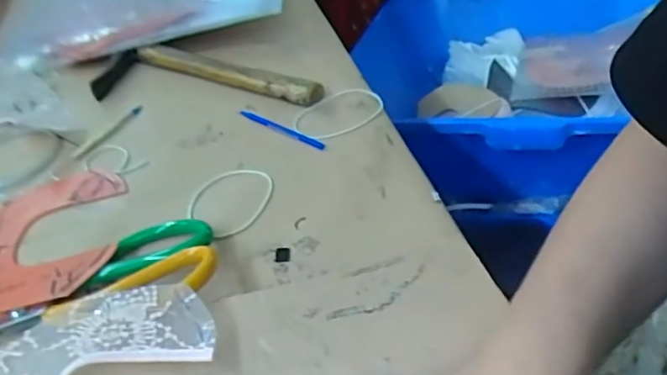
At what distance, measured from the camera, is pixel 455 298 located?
310mm

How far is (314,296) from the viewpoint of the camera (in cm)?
32.5

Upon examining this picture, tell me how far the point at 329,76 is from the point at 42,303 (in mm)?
315

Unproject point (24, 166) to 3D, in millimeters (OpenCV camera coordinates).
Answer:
(-258, -18, 481)

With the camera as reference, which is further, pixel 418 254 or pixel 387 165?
pixel 387 165

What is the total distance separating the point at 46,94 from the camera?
0.56 metres

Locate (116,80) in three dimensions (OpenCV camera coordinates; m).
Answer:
(-0.217, -0.107, 0.576)

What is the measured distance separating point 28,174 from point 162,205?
12.9 centimetres

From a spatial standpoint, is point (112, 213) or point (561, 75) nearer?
point (112, 213)

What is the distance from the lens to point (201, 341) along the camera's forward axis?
29.1 centimetres

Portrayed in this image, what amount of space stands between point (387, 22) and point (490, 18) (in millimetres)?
225

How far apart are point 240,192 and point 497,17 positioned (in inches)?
32.12

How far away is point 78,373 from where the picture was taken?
0.29 metres

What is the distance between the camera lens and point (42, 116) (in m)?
0.54

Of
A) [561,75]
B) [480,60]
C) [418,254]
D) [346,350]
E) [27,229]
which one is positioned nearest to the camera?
[346,350]

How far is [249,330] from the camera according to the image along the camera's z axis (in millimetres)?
309

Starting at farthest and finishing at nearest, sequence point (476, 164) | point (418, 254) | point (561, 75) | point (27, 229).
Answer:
point (561, 75), point (476, 164), point (27, 229), point (418, 254)

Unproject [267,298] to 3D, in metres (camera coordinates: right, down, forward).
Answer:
(-0.037, 0.063, 0.325)

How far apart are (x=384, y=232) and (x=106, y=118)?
0.980 feet

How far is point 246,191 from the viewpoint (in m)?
0.44

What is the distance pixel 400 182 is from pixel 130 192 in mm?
207

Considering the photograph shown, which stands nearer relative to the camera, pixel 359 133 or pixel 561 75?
pixel 359 133

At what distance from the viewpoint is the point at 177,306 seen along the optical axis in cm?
31.0
